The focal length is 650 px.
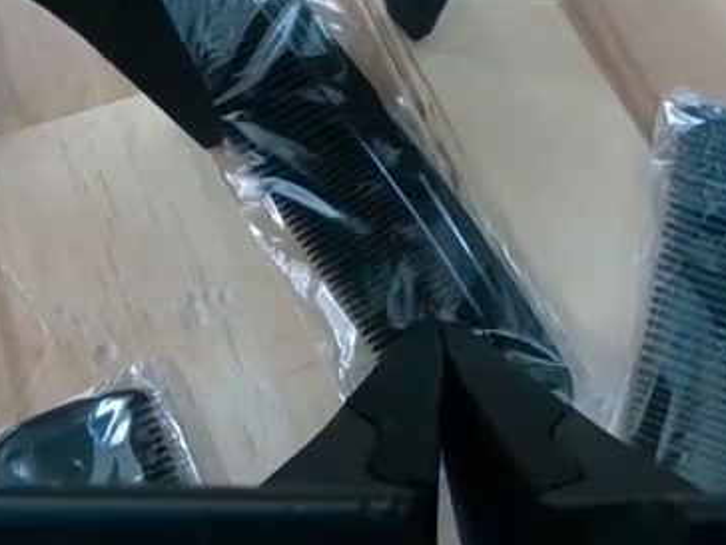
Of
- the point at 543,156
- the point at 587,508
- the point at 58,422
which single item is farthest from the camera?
the point at 543,156

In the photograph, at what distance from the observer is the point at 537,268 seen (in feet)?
0.447

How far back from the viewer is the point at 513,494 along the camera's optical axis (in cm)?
6.3

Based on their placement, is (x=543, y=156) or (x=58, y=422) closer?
(x=58, y=422)

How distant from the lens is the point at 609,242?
139 mm

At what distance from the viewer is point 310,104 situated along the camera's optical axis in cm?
14.2

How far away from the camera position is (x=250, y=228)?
0.450ft

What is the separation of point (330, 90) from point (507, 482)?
10.3 centimetres

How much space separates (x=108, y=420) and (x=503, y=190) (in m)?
0.093

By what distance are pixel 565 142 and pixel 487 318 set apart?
4.6 centimetres

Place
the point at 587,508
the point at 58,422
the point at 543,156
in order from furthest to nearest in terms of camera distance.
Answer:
the point at 543,156 > the point at 58,422 > the point at 587,508

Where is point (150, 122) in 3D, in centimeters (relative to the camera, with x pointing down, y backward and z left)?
(-3.3, -14.3, 4.7)

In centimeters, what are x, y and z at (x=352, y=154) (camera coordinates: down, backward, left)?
(-2.6, -14.0, 0.2)

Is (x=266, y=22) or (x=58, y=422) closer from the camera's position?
(x=58, y=422)

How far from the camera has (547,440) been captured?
0.215 ft

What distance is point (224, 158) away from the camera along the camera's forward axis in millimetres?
140

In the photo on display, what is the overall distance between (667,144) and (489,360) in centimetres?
8.9

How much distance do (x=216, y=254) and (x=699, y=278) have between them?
10.2 cm

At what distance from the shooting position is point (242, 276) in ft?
0.443

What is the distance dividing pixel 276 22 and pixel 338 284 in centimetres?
6.4

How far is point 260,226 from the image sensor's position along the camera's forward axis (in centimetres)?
13.7

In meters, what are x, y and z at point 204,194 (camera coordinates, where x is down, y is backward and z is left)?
(-0.017, -0.139, 0.034)
